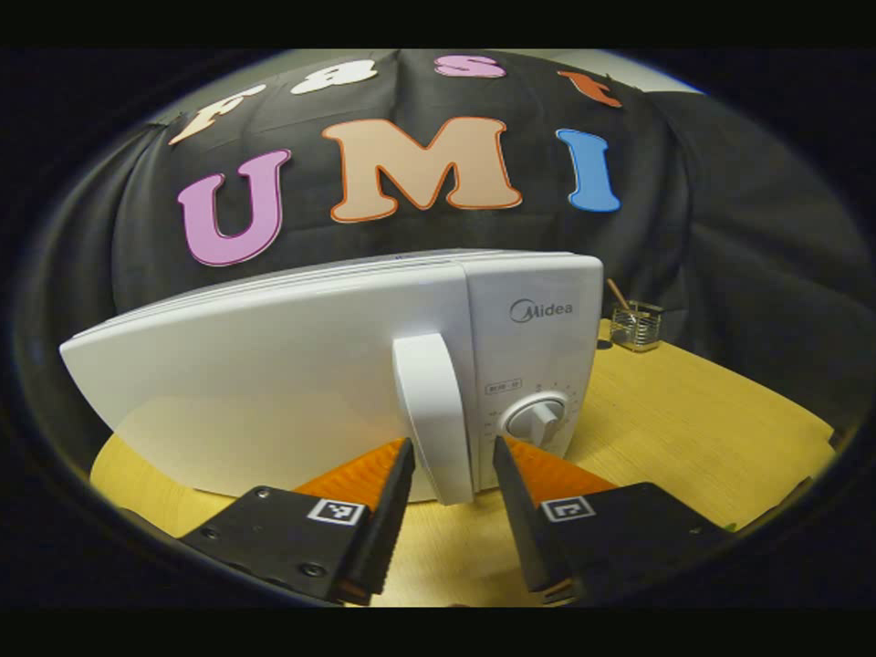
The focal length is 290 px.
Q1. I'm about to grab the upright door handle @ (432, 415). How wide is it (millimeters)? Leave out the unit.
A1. 24

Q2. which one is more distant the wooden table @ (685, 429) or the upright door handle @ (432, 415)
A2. wooden table

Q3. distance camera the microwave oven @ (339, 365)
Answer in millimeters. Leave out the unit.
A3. 128

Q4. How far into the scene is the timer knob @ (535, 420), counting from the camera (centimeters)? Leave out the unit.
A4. 15.6

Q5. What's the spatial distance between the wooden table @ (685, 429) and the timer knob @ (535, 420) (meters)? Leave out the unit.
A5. 0.260

